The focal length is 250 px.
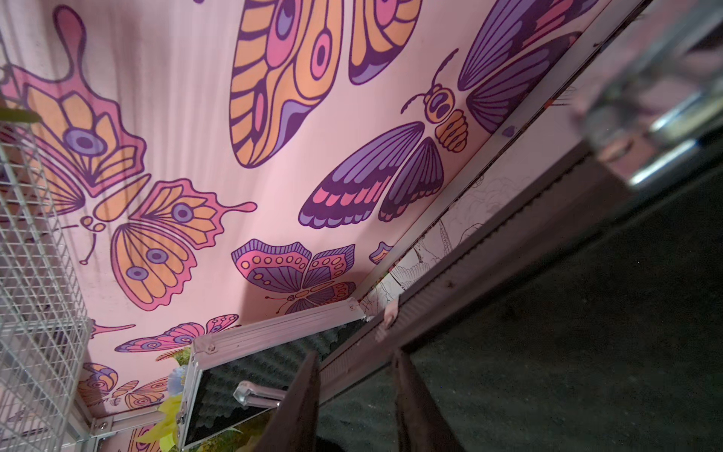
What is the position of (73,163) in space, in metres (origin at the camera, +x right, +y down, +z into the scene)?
(-0.206, -0.039, 0.185)

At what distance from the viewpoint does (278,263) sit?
0.350 meters

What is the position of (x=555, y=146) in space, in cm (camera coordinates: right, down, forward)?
(17.4, -6.1, 22.0)

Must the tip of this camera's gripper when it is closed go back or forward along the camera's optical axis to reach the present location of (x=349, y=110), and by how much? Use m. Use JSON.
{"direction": "forward", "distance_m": 0.122}

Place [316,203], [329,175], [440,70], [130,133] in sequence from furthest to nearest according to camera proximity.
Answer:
[316,203]
[329,175]
[440,70]
[130,133]

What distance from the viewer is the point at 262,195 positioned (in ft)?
0.843

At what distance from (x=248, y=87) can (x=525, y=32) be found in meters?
0.229

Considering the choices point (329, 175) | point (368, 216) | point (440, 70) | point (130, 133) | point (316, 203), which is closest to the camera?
point (130, 133)

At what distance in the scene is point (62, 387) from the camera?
20.9 centimetres

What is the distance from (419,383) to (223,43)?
20.2cm

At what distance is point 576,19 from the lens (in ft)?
0.706

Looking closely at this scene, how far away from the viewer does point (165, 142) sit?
0.194 metres

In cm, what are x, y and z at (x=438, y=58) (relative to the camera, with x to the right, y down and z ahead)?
(6.9, -12.4, 20.7)

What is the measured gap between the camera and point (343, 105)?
213mm

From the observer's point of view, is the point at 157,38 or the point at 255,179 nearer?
the point at 157,38

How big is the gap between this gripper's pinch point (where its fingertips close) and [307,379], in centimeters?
2.3

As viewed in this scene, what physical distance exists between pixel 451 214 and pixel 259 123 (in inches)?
8.80

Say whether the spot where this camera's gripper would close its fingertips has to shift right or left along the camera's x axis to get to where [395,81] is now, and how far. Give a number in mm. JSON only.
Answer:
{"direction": "right", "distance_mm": 33}

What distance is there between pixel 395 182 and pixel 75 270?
13.43 inches

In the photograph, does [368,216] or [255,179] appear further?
[368,216]

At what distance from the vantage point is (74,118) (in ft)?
0.546

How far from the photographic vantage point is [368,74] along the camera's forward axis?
20.1cm

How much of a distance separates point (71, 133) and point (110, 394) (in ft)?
1.858

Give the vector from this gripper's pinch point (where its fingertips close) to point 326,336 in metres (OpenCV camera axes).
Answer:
(-0.039, 0.093, 0.244)

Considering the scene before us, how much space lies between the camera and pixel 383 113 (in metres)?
0.229

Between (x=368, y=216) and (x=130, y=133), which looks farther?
(x=368, y=216)

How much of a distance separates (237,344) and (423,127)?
27.6cm
